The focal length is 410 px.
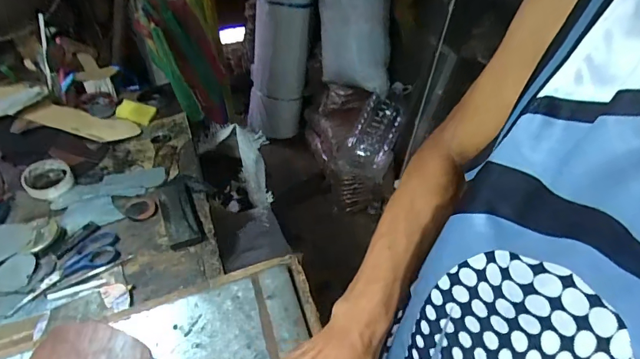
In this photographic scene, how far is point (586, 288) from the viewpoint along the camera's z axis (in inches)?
7.88

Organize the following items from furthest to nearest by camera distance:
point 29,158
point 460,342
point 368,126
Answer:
1. point 368,126
2. point 29,158
3. point 460,342

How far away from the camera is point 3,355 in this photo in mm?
524

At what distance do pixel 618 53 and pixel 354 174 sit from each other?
63.02 inches

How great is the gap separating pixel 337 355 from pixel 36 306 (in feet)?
1.616

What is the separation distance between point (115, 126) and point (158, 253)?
447 millimetres

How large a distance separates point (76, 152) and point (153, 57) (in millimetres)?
303

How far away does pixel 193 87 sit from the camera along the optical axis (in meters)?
1.019

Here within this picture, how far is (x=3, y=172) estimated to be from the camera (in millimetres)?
838

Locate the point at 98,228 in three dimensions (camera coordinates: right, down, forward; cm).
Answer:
(-38.5, 8.6, 70.5)

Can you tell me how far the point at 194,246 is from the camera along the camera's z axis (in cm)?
66.2

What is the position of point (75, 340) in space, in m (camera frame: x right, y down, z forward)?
(-0.320, 0.210, 0.529)

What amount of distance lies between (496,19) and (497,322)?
5.217 ft

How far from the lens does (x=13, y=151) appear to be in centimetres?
84.7

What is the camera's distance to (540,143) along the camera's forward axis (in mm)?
219

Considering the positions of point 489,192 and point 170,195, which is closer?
point 489,192

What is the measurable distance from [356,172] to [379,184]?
12.6 centimetres

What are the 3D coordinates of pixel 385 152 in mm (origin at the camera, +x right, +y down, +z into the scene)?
(294, -122, 1810)

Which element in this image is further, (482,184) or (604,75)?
(482,184)

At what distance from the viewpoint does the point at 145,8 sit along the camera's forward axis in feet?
3.203

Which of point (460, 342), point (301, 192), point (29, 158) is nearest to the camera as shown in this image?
point (460, 342)

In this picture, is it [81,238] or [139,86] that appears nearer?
[81,238]

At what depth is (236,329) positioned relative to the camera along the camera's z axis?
522 millimetres
